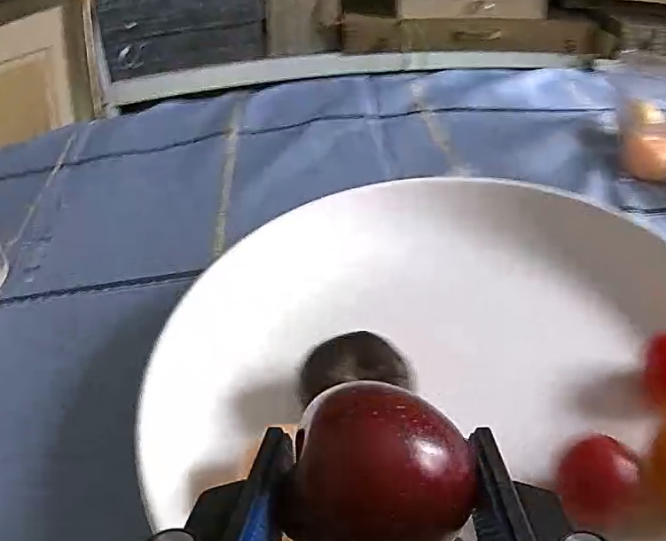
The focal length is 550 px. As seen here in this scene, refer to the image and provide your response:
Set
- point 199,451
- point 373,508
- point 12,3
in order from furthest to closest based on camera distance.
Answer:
point 12,3 → point 199,451 → point 373,508

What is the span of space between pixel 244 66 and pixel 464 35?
50.4cm

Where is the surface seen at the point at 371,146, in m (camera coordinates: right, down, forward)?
(0.027, -0.090, 0.389)

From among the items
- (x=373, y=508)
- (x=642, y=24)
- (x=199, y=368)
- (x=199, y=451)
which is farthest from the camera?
(x=642, y=24)

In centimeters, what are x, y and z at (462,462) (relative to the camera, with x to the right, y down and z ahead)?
(2.5, 3.7, 9.8)

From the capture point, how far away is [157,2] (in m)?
1.071

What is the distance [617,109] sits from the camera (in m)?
0.352

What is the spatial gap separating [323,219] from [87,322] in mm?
137

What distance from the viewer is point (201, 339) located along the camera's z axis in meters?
0.214

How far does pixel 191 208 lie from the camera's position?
34.5cm

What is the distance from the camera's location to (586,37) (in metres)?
1.147

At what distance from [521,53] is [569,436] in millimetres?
1184

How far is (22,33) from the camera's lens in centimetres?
95.8

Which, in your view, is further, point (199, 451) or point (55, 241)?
point (55, 241)

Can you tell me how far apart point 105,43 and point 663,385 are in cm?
127.2

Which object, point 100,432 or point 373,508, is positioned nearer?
point 373,508

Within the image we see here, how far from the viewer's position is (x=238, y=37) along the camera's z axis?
1154 mm

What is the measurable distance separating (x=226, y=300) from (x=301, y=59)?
107.0 centimetres

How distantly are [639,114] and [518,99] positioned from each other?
4.72 inches

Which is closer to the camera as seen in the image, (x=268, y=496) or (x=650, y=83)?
(x=268, y=496)

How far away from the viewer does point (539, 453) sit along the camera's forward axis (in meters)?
0.189

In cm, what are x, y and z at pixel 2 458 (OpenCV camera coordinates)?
(-15.3, 8.2, 20.5)

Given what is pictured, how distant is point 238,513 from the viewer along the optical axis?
0.085m
